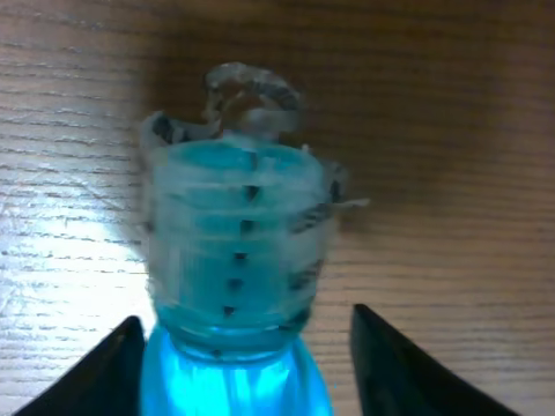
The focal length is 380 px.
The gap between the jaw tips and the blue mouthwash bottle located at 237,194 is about 0.042 meters.
